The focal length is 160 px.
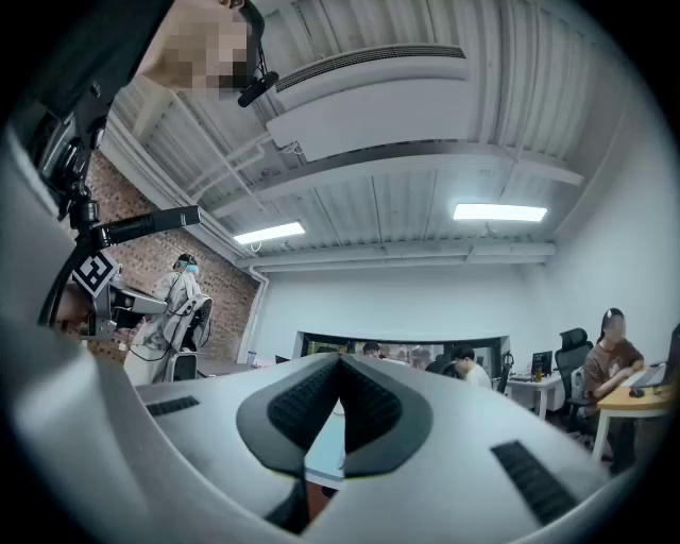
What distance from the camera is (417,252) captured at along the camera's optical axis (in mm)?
1868

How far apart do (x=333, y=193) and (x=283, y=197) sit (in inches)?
26.17

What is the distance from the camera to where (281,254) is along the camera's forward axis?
8.585 feet

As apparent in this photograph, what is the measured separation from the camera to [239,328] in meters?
2.635

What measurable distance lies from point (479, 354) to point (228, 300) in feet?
13.705

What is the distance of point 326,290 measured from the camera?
2.750m

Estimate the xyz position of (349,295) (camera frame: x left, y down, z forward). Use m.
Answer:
(-0.131, 0.424, 2.591)

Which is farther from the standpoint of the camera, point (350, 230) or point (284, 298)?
point (284, 298)

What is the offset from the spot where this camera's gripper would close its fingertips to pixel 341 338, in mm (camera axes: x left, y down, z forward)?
(-16, 1029, 2311)

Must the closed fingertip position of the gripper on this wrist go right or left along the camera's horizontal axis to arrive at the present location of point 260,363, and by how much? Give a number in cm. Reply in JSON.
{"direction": "left", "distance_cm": 91.8}

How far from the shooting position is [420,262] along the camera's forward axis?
6.672 ft

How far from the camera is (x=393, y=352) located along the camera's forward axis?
2145mm

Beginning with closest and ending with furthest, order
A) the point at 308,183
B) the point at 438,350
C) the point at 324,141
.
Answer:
the point at 324,141
the point at 308,183
the point at 438,350

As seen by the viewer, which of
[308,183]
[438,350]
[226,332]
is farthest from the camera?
[226,332]

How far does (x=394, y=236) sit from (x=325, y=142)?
1702 mm

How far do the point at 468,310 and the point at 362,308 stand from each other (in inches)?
62.39

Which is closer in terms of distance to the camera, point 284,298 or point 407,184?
point 407,184

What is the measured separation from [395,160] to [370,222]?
43.23 inches

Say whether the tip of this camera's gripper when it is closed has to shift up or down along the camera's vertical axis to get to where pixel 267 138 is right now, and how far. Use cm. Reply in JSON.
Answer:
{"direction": "up", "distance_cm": 112.0}

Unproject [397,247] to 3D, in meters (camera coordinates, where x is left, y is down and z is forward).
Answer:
(-0.737, -0.299, 1.999)

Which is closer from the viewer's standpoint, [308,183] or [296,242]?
[308,183]

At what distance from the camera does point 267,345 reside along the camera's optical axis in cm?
253.4

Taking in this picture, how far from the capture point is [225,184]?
1.705m

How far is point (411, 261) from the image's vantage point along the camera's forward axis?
6.789 ft

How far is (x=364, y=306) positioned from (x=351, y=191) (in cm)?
165.0

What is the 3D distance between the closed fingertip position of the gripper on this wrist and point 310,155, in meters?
1.477

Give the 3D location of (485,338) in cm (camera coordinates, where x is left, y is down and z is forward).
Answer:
(-204.0, 97.0, 171.3)
